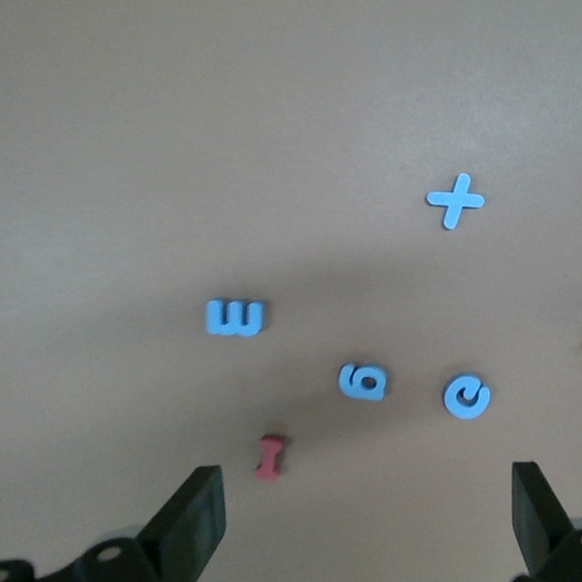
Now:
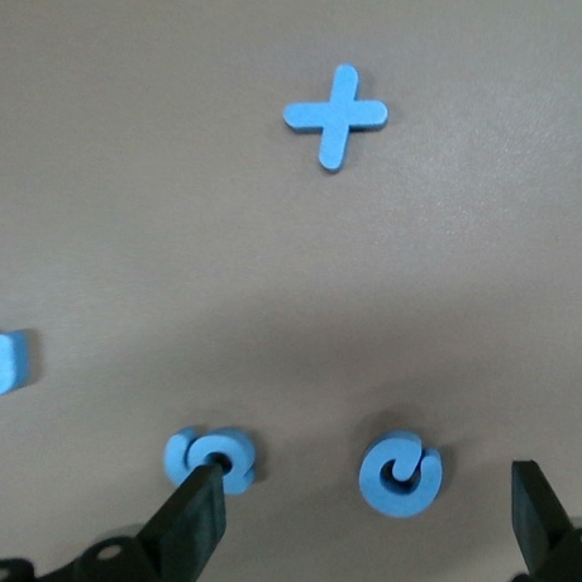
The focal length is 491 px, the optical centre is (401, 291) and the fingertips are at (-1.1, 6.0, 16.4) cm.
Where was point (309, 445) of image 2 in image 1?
[417, 377]
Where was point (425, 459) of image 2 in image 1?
[482, 389]
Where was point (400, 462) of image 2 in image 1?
[468, 389]
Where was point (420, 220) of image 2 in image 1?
[492, 259]
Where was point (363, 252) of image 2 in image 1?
[461, 274]
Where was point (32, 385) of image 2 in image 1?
[266, 330]
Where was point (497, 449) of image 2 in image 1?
[518, 387]
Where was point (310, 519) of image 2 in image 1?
[414, 417]
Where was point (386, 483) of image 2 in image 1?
[459, 400]
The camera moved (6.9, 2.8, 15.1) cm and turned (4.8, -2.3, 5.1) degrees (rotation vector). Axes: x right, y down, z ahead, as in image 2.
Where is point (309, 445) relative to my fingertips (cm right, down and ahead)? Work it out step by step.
Same point in image 1: (417, 377)
Lens distortion: small
Without the rotation = (417, 377) rotated by (-4.8, 2.3, -5.1) degrees = (447, 418)
Parallax in x = 447 − 309 = 138 px
Pixels from centre = 447 − 401 = 46 px
Depth = (focal length × move right − pixels from centre × move ahead) / parallax = (491 × 6.9 − 46 × 15.1) / 138 = (3387.9 − 694.6) / 138 = 2693.3 / 138 = 19.5 cm
Right of the camera = (x − centre x) × depth / focal length = (309 − 401) × 19.5 / 491 = -3.7 cm
Down from the camera = (y − centre y) × depth / focal length = (445 − 291) × 19.5 / 491 = 6.1 cm
Offset = (right, down, depth) − fingertips = (-3.7, 6.1, 19.5) − (-1.1, 6.0, 16.4) = (-2.6, 0.1, 3.1) cm
Is that point where the fingertips would close? no
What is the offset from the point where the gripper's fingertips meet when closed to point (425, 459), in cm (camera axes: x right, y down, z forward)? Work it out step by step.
Same point in image 1: (482, 389)
Lens distortion: small
Without the rotation = (482, 389) rotated by (-4.8, 2.3, -5.1) degrees = (515, 425)
Parallax in x = 515 − 425 = 90 px
Pixels from centre = 515 − 401 = 114 px
Depth = (focal length × move right − pixels from centre × move ahead) / parallax = (491 × 6.9 − 114 × 15.1) / 90 = (3387.9 − 1721.4) / 90 = 1666.5 / 90 = 18.5 cm
Right of the camera = (x − centre x) × depth / focal length = (425 − 401) × 18.5 / 491 = 0.9 cm
Down from the camera = (y − centre y) × depth / focal length = (459 − 291) × 18.5 / 491 = 6.3 cm
Offset = (right, down, depth) − fingertips = (0.9, 6.3, 18.5) − (-1.1, 6.0, 16.4) = (2.0, 0.3, 2.1) cm
Is that point where the fingertips would close? no
